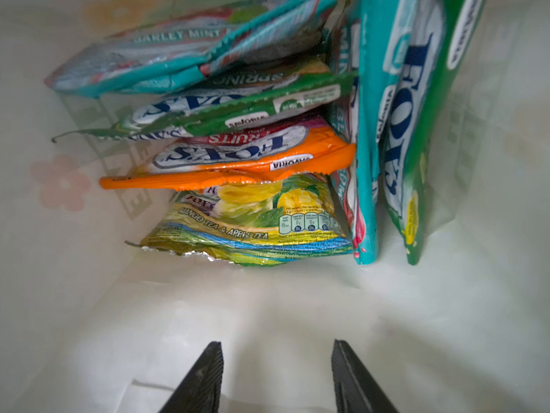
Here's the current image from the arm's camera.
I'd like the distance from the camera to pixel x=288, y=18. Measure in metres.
approx. 0.120 m
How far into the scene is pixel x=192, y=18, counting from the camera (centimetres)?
approx. 14.2 cm
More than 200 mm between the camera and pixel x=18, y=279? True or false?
false
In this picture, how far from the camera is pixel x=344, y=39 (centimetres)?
approx. 13.1 cm
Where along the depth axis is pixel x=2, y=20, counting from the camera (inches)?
approx. 4.1 in
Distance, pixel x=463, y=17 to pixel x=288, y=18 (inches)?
approx. 2.9 in
